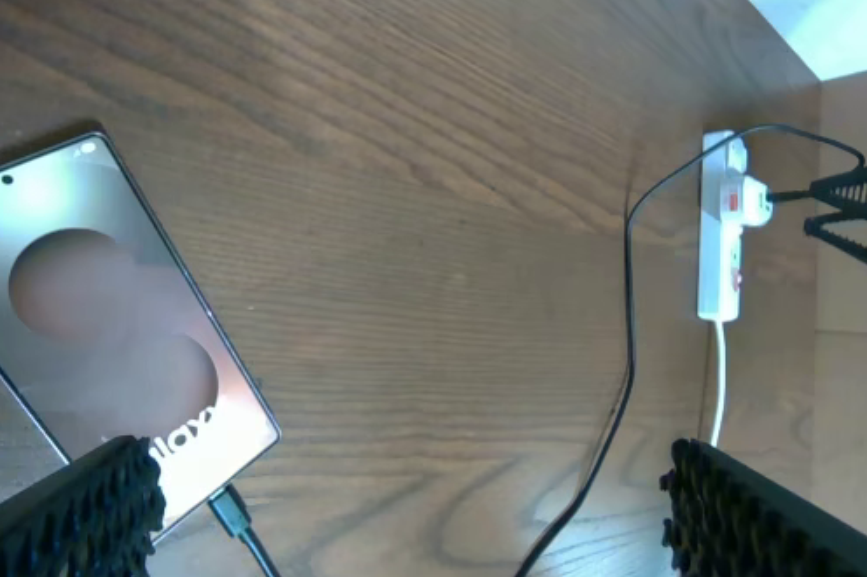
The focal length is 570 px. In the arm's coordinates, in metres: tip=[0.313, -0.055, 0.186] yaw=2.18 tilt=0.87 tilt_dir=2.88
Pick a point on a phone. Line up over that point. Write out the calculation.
Phone: pixel (35, 243)
Spot straight below the gripper: (120, 367)
Offset right in the picture ~ -0.033 m
Offset up in the picture ~ 0.049 m
Picture right, in the arm's axes = (cos(yaw), sin(yaw)) = (cos(2.18), sin(2.18)) = (-0.572, 0.820)
Picture up, in the arm's axes = (-sin(yaw), cos(yaw)) = (-0.820, -0.572)
Move = offset right * picture right + offset up * picture up = -0.033 * (-0.572, 0.820) + 0.049 * (-0.820, -0.572) = (-0.021, -0.055) m
New position = tip + move = (0.313, -0.055) + (-0.021, -0.055) = (0.292, -0.110) m
Distance to move = sqrt((-0.021)**2 + (-0.055)**2) = 0.059 m
Lined up before the move (within 0.02 m)? 0.059 >= 0.02, so no
